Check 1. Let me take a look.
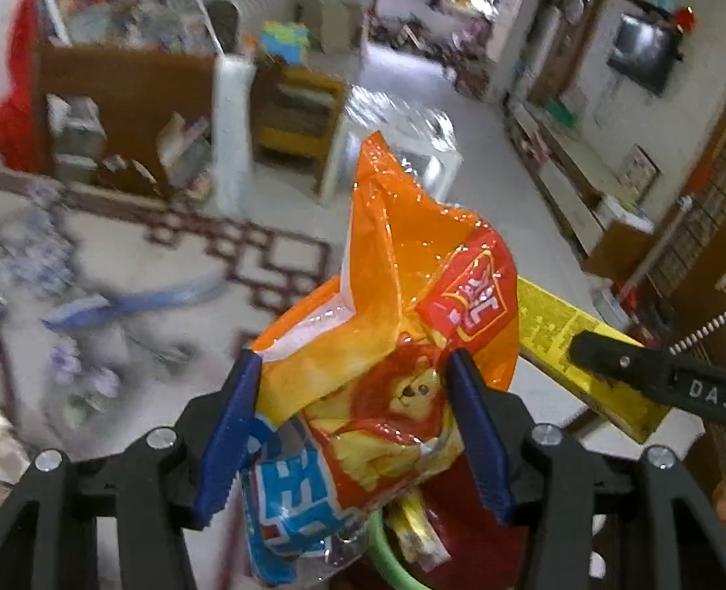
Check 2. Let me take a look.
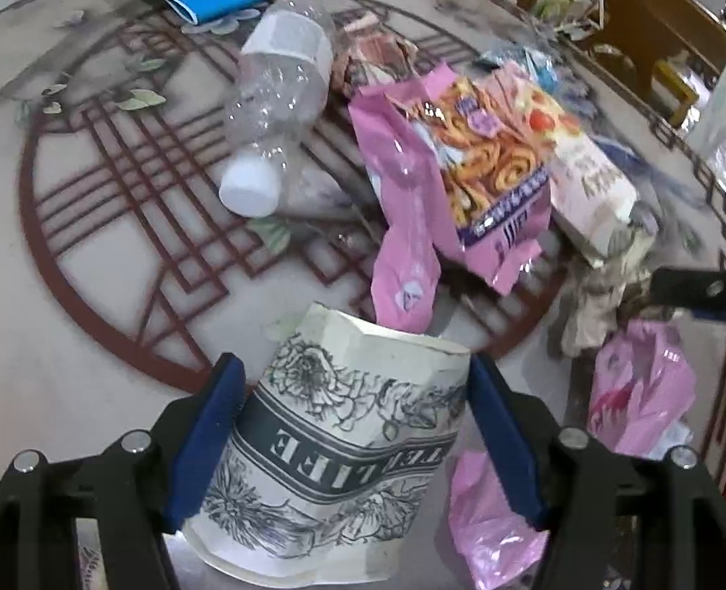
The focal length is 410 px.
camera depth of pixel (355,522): 107 mm
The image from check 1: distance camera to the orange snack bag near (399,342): 111 mm
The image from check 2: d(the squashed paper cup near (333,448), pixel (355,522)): 32 mm
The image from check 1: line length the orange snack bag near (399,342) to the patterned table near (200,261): 392 mm
